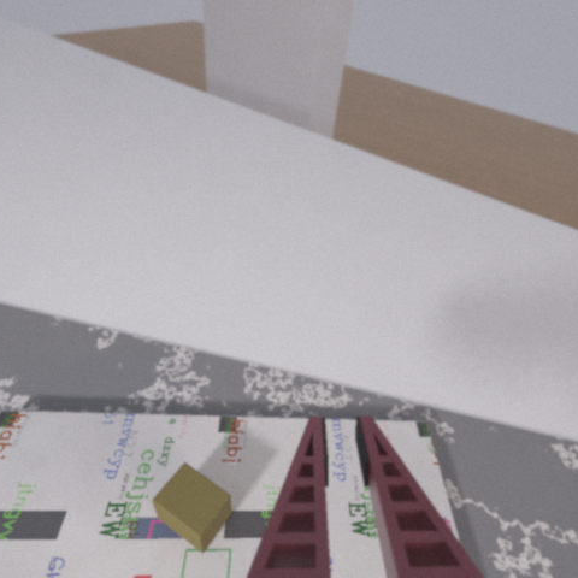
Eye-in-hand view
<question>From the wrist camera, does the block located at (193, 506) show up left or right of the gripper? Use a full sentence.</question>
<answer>Aligning the TCP with the block located at (193, 506) requires a shift to the left.</answer>
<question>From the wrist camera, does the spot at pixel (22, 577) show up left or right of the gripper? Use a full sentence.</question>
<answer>Aligning the TCP with the spot at pixel (22, 577) requires a shift to the left.</answer>
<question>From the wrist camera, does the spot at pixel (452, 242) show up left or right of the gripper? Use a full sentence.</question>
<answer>Aligning the TCP with the spot at pixel (452, 242) requires a shift to the right.</answer>
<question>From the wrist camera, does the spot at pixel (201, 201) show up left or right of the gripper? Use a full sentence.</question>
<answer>Aligning the TCP with the spot at pixel (201, 201) requires a shift to the left.</answer>
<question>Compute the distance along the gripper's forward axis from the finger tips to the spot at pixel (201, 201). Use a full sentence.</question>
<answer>Looking down the gripper's axis, the fingertips are behind the spot at pixel (201, 201) by 11.6 inches.</answer>
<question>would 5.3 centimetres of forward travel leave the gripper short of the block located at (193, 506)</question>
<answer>Nope</answer>
